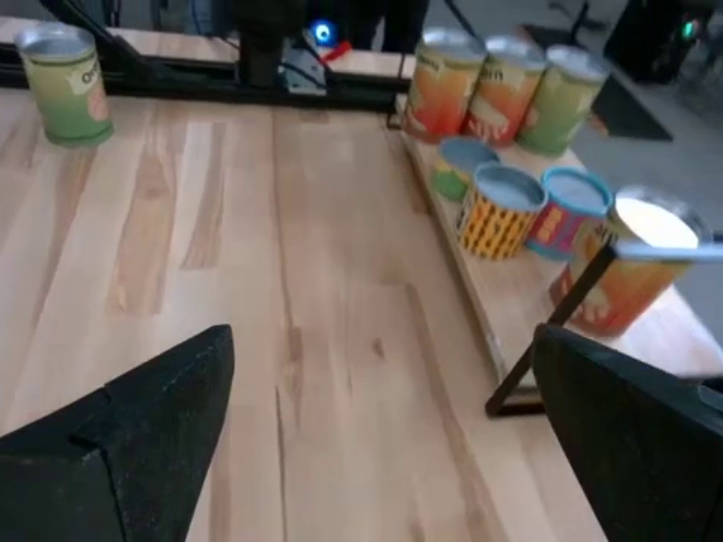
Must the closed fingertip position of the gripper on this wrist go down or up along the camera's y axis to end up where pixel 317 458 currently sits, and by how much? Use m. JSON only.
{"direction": "down", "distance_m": 0.109}

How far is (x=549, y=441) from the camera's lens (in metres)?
0.371

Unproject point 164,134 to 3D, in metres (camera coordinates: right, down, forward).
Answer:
(-0.222, -0.154, 0.547)

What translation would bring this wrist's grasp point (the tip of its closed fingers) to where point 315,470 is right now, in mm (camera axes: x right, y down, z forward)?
(-38, 115, 217)

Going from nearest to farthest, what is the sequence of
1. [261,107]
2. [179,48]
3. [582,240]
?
[582,240], [261,107], [179,48]

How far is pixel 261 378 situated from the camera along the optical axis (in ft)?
1.193

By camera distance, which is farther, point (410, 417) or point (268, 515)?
point (410, 417)

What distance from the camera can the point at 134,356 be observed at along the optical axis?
0.357 m

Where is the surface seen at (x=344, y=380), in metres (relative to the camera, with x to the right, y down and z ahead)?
(-0.013, 0.083, 0.376)

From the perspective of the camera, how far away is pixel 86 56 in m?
0.460

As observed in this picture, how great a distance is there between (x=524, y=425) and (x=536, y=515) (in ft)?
0.214

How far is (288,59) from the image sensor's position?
62.8 cm

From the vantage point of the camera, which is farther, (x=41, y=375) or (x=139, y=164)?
(x=139, y=164)

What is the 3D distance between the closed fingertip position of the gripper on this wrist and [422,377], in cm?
29.1

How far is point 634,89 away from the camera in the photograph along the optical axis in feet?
9.892

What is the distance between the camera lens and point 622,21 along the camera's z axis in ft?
10.643

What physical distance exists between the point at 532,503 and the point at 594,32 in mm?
4043

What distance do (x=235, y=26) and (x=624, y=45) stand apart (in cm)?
349.6

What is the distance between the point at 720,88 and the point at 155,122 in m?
3.879

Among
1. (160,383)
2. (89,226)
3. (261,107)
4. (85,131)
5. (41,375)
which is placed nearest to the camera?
(160,383)

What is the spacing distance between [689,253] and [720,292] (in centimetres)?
192.5

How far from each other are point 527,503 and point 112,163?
0.488 metres

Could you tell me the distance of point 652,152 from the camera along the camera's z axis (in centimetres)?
248.4

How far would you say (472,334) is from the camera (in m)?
0.428

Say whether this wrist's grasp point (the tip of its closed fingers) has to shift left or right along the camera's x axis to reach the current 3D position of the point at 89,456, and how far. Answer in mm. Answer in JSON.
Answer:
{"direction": "left", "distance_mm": 39}

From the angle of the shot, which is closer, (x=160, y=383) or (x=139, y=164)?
(x=160, y=383)

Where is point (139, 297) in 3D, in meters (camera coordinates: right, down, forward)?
(-0.181, 0.021, 0.393)
